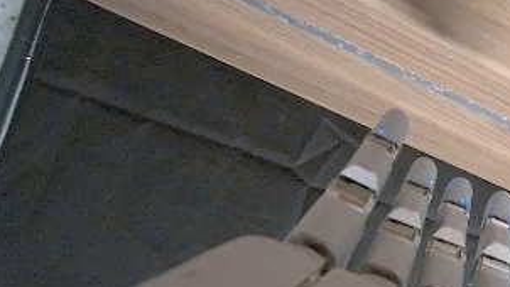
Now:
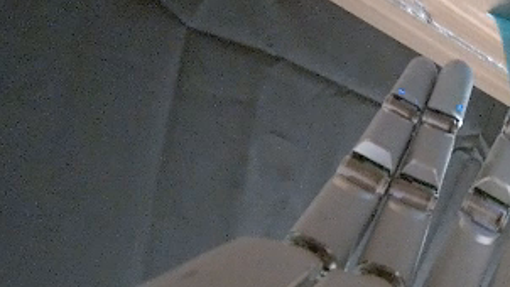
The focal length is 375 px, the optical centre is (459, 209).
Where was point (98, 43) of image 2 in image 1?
[240, 206]
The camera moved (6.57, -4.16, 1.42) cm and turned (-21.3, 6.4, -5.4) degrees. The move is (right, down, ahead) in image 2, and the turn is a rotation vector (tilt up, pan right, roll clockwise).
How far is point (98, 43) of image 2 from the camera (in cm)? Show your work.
Match in image 1: (240, 206)
Lens distortion: small, but non-square pixels can throw off triangulation
Depth by eye ≈ 43.7 cm
